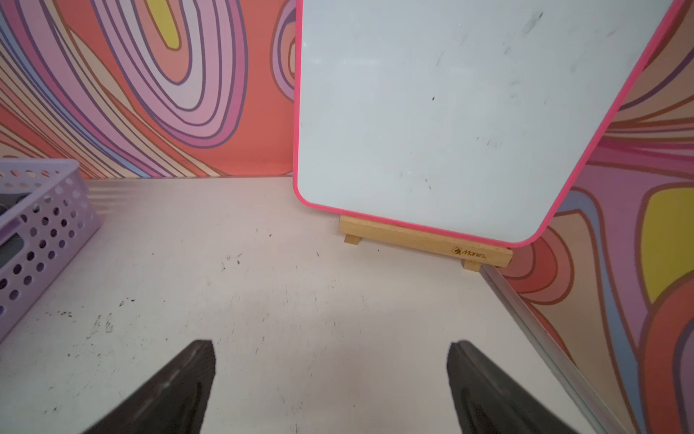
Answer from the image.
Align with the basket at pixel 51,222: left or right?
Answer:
Left.
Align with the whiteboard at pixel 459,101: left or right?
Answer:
Right.
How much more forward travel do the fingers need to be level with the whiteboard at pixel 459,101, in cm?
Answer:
18.3 centimetres.
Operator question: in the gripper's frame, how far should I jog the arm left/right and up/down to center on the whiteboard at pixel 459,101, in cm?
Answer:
11.0 centimetres right, 7.6 centimetres up.
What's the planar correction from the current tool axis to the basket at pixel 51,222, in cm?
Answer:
29.0 centimetres left, 2.6 centimetres down.
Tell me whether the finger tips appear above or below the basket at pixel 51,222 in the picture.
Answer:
Below.
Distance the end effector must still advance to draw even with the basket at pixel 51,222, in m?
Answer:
0.151 metres.
